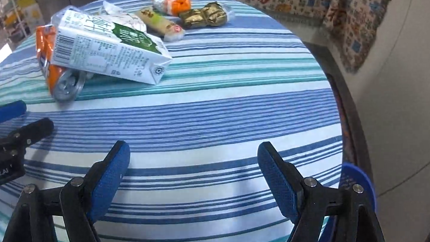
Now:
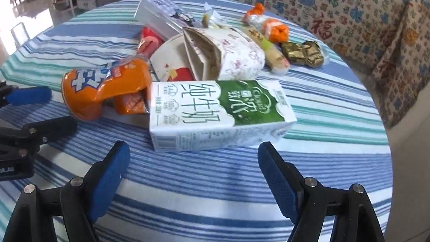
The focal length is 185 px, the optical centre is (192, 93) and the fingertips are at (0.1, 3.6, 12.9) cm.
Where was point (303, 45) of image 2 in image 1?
[202, 8]
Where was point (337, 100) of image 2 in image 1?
[245, 48]
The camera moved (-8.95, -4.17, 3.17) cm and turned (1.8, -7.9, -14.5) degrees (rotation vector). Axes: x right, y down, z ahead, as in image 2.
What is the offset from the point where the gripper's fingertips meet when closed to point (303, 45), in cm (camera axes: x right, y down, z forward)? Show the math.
Match in image 1: (202, 8)
Lens distortion: too large to triangulate
Depth: about 25.4 cm
Right of the camera: about 18.0 cm
Down from the camera: about -7.8 cm
From the fingertips = (right, down, depth) - fingertips = (18.0, -7.8, 25.4) - (0.1, 3.6, 12.9) = (17.9, -11.4, 12.5) cm
Between the fingers? no
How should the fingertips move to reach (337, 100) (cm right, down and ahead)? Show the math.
Match in image 1: (245, 48)
Lens distortion: too large to triangulate
Depth: about 20.5 cm
Right of the camera: about 20.9 cm
Down from the camera: about 1.0 cm
From the fingertips = (right, down, depth) - fingertips = (20.9, 1.0, 20.5) - (0.1, 3.6, 12.9) = (20.8, -2.6, 7.6) cm
Between the fingers? no
